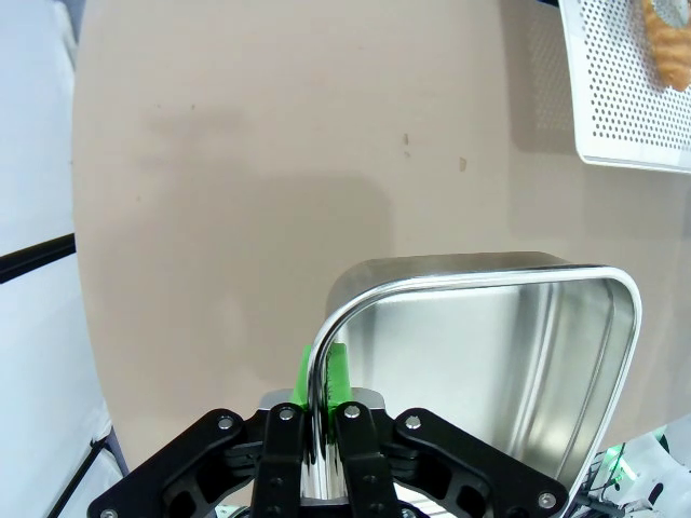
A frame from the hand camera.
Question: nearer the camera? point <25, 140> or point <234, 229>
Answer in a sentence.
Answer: That's point <234, 229>.

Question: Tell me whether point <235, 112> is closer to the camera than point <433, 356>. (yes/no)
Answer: No.

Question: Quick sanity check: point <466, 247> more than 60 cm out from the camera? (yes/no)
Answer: No.

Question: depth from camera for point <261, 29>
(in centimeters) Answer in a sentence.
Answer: Its depth is about 29.5 cm.

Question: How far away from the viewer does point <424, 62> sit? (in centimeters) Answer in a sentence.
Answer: Point <424, 62> sits about 31.9 cm away.

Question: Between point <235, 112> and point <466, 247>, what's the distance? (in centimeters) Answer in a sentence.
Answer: It comes to 24.6 cm.

